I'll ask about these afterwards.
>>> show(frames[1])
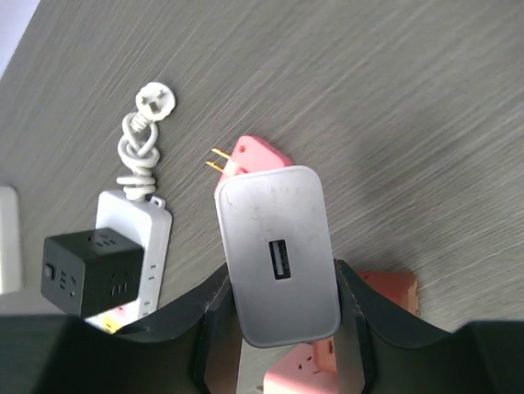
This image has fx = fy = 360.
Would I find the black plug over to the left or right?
Left.
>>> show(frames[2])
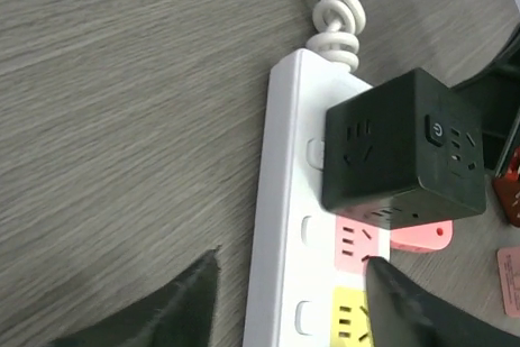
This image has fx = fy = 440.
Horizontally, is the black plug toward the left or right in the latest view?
Right.
